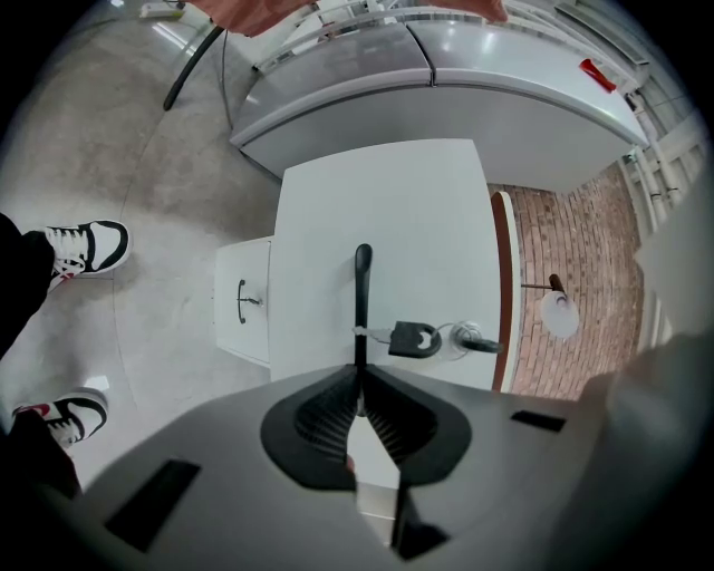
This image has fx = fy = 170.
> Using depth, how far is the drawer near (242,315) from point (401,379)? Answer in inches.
Roughly 17.7 in.
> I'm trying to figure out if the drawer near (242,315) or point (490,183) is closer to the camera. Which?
Should be the drawer near (242,315).
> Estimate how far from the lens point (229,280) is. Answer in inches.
16.3 in.
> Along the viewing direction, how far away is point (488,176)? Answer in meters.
It's roughly 0.561 m from the lens.
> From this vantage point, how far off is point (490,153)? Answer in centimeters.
Estimated at 42.2 cm.
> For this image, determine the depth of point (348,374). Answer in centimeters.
It's about 9.3 cm away.
